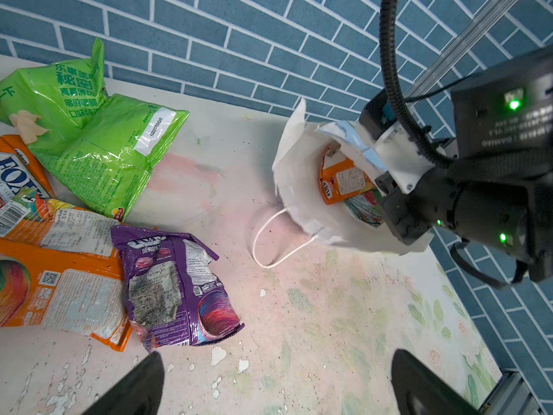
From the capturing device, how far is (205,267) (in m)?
0.29

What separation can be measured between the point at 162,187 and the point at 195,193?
0.156 ft

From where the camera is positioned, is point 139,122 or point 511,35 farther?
point 511,35

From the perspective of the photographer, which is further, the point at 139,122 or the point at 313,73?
the point at 313,73

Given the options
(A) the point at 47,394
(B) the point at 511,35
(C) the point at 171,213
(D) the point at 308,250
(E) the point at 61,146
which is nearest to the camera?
(A) the point at 47,394

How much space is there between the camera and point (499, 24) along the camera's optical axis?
1.891ft

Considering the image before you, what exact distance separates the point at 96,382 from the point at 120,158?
0.22 m

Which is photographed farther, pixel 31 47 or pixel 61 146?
pixel 31 47

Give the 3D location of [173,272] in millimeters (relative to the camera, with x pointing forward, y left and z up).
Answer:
(252, 113, -67)

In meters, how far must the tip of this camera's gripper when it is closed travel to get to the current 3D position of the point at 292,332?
0.28

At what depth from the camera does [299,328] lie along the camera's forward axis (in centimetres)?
34.6

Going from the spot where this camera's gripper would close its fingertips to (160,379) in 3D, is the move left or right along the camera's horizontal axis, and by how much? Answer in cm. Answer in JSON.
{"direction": "left", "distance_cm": 4.5}

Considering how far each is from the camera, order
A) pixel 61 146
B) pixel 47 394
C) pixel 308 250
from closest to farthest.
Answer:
1. pixel 47 394
2. pixel 61 146
3. pixel 308 250

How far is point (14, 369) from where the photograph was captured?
0.20 meters

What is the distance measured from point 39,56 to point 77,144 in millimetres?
252

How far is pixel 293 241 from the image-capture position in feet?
1.39

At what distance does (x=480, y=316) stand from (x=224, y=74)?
853 mm

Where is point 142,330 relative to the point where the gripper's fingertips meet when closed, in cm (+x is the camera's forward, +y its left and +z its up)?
(14.0, 13.8, -6.2)

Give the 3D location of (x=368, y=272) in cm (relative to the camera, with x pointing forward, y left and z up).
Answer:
(48.1, -19.3, -13.0)

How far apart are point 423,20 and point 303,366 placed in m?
0.72

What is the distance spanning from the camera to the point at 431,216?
213 millimetres

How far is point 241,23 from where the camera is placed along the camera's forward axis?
0.44 meters

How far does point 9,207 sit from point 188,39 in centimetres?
35.6

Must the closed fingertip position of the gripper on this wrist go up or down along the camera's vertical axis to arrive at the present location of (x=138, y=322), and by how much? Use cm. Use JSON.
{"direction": "down", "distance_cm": 5.4}

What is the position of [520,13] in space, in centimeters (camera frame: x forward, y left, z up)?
(55.0, -54.9, 40.7)

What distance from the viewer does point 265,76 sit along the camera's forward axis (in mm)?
542

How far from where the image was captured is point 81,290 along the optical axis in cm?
22.0
